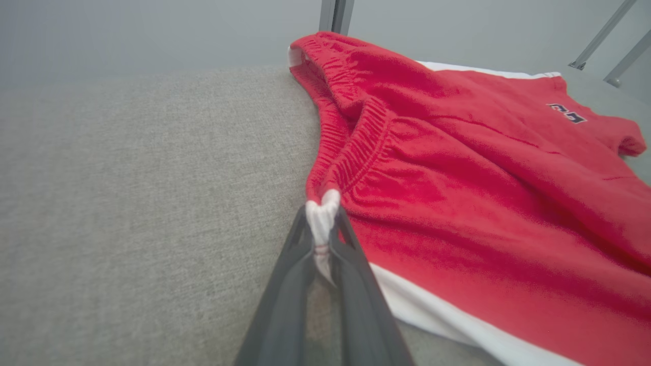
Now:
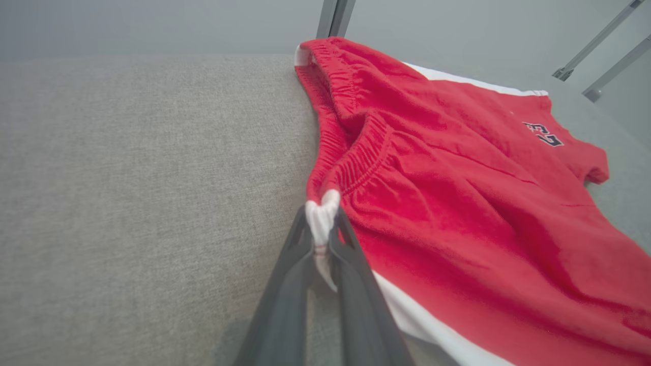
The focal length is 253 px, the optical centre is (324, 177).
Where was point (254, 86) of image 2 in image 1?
[246, 89]
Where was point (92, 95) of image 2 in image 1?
[85, 107]
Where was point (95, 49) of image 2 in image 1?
[108, 85]
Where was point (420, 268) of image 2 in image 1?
[431, 250]
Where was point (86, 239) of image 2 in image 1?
[56, 236]
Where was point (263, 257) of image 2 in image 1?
[245, 248]
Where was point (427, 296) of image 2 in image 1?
[443, 283]
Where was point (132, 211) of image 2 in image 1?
[107, 207]
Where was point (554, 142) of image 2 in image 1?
[576, 119]
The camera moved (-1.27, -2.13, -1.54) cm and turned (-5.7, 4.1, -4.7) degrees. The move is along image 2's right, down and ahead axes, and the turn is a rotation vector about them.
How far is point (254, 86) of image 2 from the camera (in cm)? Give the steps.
Same point in image 1: (246, 89)
Lens distortion: small
With the camera's turn undone = (246, 89) rotated by (5.7, -4.1, 4.7) degrees = (231, 50)
Parallax in y = 50 - 86 = -36 px
Pixels from centre = 50 - 177 = -127 px
Depth = (focal length * move down - pixels from centre * move ahead) / parallax = (253 * (-2.13) - (-127) * (-1.54)) / (-36) = (-538.89 - 195.58) / (-36) = -734.47 / (-36) = 20.4 cm
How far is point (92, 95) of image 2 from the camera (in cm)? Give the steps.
Same point in image 1: (85, 107)
Lens distortion: too large to triangulate
Depth: about 15.8 cm
